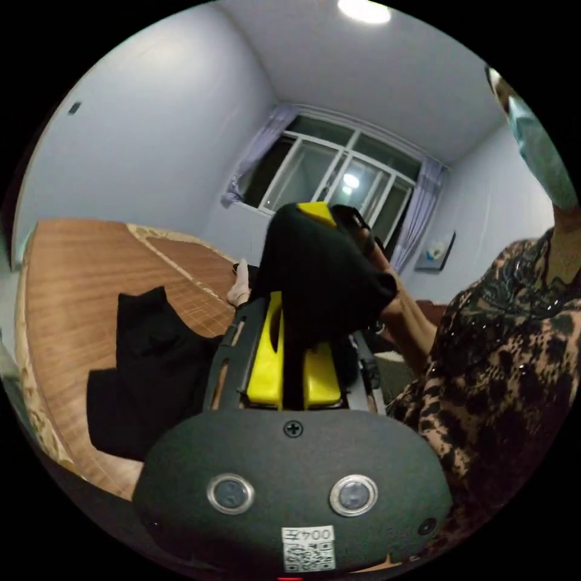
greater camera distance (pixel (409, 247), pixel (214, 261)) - Pixel (409, 247)
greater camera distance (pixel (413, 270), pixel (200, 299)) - Pixel (413, 270)
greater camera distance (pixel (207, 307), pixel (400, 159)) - Pixel (400, 159)
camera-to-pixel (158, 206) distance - 5.1 feet
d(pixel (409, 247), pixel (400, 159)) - 5.3 feet
